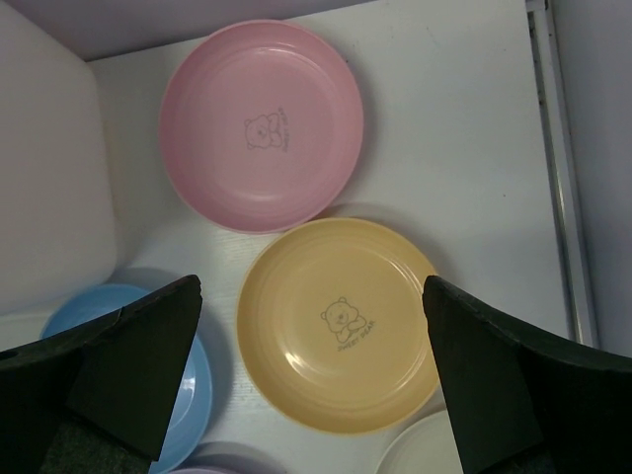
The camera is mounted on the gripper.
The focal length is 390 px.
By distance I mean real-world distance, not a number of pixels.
(1) Pixel (58, 317) is how far from pixel (508, 126)?
Solution: 18.8 in
(2) Depth to the yellow-orange plate at (341, 326), please.
Solution: 14.6 in
(3) Say which is more distant from the camera: the pink plate at (262, 128) or pixel (64, 187).
Solution: the pink plate at (262, 128)
(4) what is distance of pixel (610, 333) to the camera
Solution: 14.1 in
(5) In this picture, how far from the camera is pixel (92, 293)?
Solution: 15.3 in
(6) What's the spatial distance between the yellow-orange plate at (341, 326) and the pink plate at (262, 128)?
Solution: 8.1 in
(7) Let me know whether pixel (508, 126) is farther from the camera than 24 in. Reply YES or NO.
Solution: NO
(8) Distance of pixel (187, 103) from the lens?
Solution: 15.4 in
